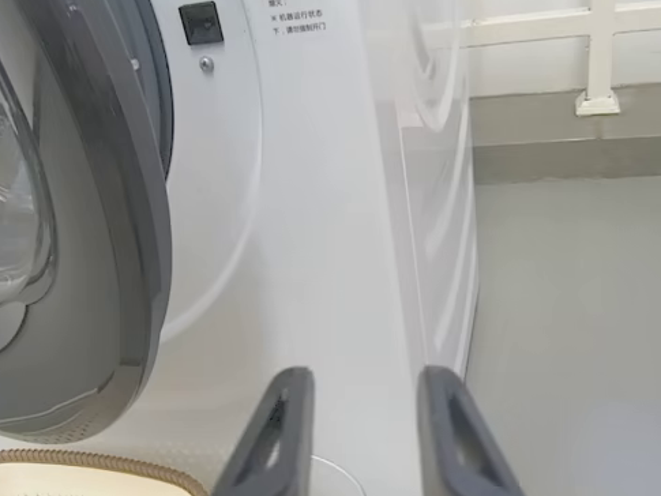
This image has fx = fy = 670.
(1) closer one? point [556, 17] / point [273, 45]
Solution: point [273, 45]
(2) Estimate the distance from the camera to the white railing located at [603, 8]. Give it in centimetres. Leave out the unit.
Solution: 105
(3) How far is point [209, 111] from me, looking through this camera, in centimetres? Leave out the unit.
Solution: 39
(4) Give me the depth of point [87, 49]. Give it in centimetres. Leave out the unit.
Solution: 25
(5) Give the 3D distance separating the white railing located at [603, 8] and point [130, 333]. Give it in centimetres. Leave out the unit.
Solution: 98
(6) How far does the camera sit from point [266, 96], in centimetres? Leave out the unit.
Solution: 36
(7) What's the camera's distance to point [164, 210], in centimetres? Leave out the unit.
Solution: 31
